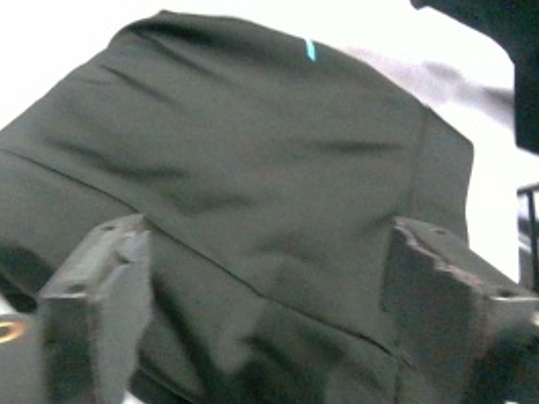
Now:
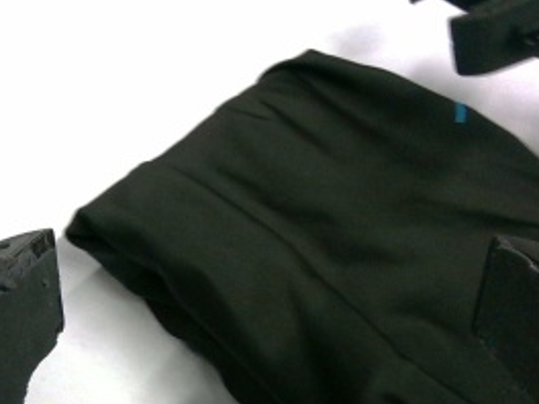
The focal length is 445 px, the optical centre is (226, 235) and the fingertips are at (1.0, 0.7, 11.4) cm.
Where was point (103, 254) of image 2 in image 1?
out of view
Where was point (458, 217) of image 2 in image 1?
[317, 150]
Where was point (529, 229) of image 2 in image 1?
[388, 151]
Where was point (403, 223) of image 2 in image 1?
[260, 165]
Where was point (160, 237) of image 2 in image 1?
out of view
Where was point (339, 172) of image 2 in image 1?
[196, 124]
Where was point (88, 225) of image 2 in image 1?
out of view
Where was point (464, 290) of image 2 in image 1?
[332, 219]
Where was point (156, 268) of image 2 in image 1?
out of view
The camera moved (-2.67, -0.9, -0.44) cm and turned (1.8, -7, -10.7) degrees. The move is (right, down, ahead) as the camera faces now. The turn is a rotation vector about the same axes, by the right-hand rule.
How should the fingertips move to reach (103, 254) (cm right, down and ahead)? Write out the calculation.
Match in image 1: out of view, so can't triangulate
Estimated depth: about 14.7 cm
Right of the camera = (x - centre x) * depth / focal length = (103 - 226) * 14.7 / 445 = -4.1 cm
Down from the camera = (y - centre y) * depth / focal length = (254 - 235) * 14.7 / 445 = 0.6 cm
From the fingertips = (right, down, depth) - fingertips = (-4.1, 0.6, 14.7) - (1.0, 0.7, 11.4) = (-5.1, -0.1, 3.3) cm
Would the fingertips close on that exact spot? no
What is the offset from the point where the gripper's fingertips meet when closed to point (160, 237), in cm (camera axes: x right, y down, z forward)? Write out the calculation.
Match in image 1: out of view, so can't triangulate
Estimated depth: about 12.4 cm
Right of the camera = (x - centre x) * depth / focal length = (160 - 226) * 12.4 / 445 = -1.8 cm
Down from the camera = (y - centre y) * depth / focal length = (237 - 235) * 12.4 / 445 = 0.1 cm
From the fingertips = (right, down, depth) - fingertips = (-1.8, 0.1, 12.4) - (1.0, 0.7, 11.4) = (-2.8, -0.6, 1.0) cm
Would the fingertips close on that exact spot? maybe
